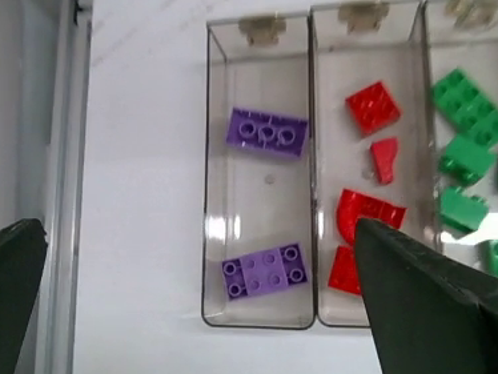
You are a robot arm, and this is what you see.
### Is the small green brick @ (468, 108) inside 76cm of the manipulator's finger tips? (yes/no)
yes

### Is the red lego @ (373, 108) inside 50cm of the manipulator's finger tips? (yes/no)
yes

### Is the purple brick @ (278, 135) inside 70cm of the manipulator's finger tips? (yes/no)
yes

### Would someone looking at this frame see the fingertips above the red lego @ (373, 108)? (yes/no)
no

